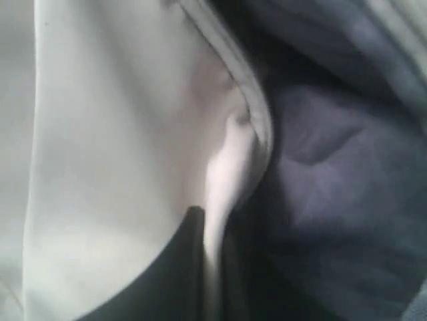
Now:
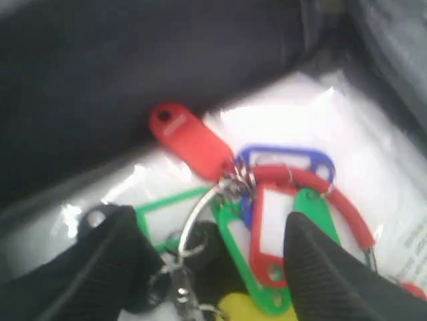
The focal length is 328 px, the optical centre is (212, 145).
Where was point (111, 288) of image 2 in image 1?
on the gripper
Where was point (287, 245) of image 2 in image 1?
on the gripper
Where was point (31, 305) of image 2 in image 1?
on the gripper
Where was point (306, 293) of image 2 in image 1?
on the gripper
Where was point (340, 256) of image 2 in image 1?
on the gripper
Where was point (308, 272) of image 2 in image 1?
on the gripper
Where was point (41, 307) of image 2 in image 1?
on the gripper
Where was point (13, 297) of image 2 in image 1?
on the gripper
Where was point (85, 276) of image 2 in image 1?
on the gripper
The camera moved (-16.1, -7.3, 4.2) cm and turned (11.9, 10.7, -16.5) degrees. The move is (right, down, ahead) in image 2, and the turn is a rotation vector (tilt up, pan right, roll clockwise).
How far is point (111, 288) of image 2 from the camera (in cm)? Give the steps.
Same point in image 1: it moves with the camera, so can't triangulate
Estimated depth ≈ 9.3 cm
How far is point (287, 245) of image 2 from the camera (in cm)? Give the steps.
Same point in image 1: it moves with the camera, so can't triangulate
Estimated depth ≈ 11.5 cm
